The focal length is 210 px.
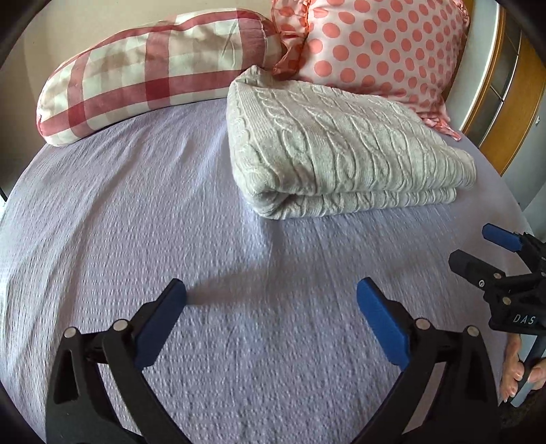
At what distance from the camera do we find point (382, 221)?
16.3 centimetres

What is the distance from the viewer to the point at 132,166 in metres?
0.18

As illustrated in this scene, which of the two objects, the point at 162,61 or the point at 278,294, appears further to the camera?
the point at 162,61

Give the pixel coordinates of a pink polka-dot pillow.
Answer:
(379, 44)

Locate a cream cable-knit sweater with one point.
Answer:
[338, 150]

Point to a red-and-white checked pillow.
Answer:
(150, 68)

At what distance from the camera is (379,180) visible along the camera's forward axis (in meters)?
0.13

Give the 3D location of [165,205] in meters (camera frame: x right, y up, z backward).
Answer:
(-0.086, 0.014, -0.153)

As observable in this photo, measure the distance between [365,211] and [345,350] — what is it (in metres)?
0.11

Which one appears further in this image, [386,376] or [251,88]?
[251,88]

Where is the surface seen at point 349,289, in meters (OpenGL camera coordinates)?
(0.051, -0.043, -0.127)

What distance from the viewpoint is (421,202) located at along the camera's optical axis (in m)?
0.17

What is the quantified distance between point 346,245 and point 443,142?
7.19 inches

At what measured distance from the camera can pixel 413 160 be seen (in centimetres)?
13.3

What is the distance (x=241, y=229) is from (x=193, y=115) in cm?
19.2

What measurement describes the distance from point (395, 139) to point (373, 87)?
0.25m

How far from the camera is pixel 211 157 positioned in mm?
187

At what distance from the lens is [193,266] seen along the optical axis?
0.418 feet

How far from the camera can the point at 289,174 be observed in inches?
4.75

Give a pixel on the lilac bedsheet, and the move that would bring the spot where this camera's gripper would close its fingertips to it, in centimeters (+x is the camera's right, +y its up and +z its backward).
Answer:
(171, 212), offset (-7.8, 4.4, -1.9)

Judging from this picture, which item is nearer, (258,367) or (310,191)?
(258,367)
